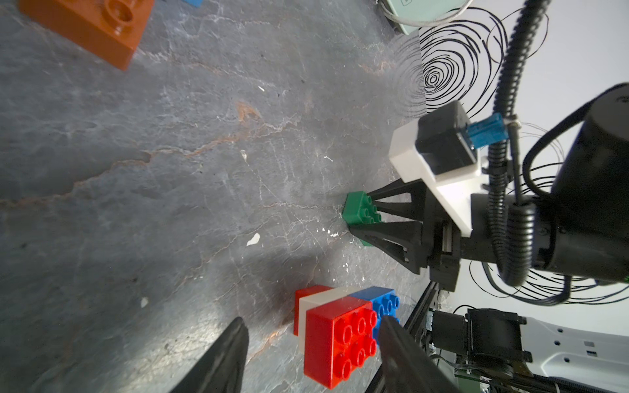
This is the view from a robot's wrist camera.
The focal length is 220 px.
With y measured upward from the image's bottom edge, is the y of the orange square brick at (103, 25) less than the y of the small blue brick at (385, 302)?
no

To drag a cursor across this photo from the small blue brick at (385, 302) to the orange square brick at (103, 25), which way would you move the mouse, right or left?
left

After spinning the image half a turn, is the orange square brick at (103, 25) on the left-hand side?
no

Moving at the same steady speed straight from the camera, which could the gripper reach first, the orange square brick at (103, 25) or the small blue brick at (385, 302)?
the orange square brick

